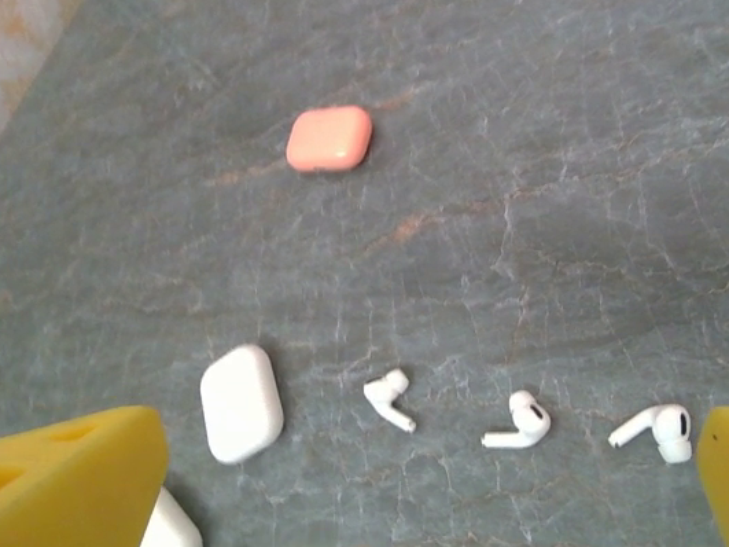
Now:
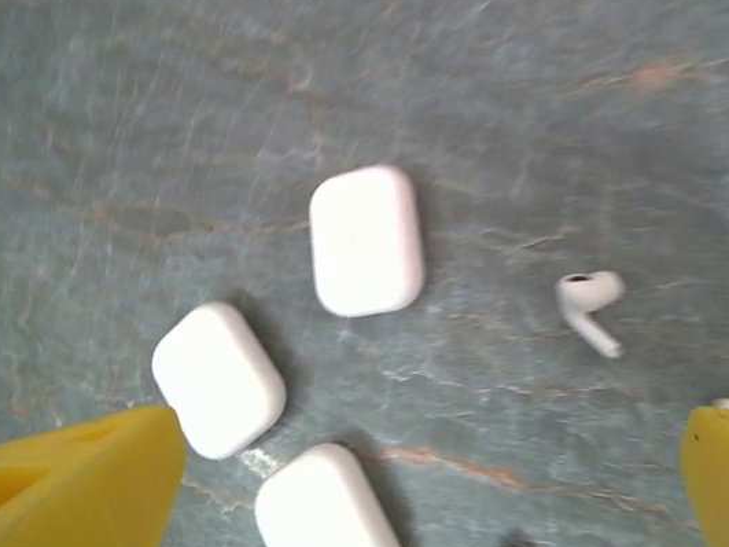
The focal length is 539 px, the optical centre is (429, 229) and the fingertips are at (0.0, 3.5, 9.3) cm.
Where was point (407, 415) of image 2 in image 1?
[289, 528]
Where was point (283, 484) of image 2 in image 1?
out of view
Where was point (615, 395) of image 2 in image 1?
[424, 458]
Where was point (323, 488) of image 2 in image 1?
out of view
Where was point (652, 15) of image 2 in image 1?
[399, 191]
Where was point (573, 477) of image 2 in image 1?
[408, 535]
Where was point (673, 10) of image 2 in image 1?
[411, 184]
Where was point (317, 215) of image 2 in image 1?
[204, 394]
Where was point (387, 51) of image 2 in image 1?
[246, 267]
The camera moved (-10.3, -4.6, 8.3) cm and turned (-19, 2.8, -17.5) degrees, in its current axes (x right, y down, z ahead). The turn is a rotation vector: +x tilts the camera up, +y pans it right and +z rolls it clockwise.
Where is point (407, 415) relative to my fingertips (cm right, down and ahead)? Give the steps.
Same point in image 1: (289, 528)
Lens distortion: small
With the camera's turn undone = (289, 528) rotated by (19, -2.8, 17.5) degrees = (225, 277)
Shift in x = 225 - 407 = -182 px
Pixels from centre = 225 - 429 = -204 px
Depth = (focal length · move right - pixels from centre · move ahead) / shift = (539 · (-10.3) - (-204) · 8.3) / (-182) = (-5551.7 - (-1693.2)) / (-182) = -3858.5 / (-182) = 21.2 cm
Right of the camera = (x - centre x) · depth / focal length = (407 - 429) · 21.2 / 539 = -0.9 cm
Down from the camera = (y - centre y) · depth / focal length = (415 - 229) · 21.2 / 539 = 7.3 cm
From the fingertips = (right, down, depth) - fingertips = (-0.9, 7.3, 21.2) - (0.0, 3.5, 9.3) = (-0.9, 3.8, 11.9) cm
Between the fingers? no
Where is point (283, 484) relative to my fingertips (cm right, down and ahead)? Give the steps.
Same point in image 1: out of view, so can't triangulate
Depth ≈ 19.8 cm
Right of the camera = (x - centre x) · depth / focal length = (283 - 429) · 19.8 / 539 = -5.4 cm
Down from the camera = (y - centre y) · depth / focal length = (484 - 229) · 19.8 / 539 = 9.4 cm
From the fingertips = (right, down, depth) - fingertips = (-5.4, 9.4, 19.8) - (0.0, 3.5, 9.3) = (-5.4, 5.9, 10.5) cm
Between the fingers? no
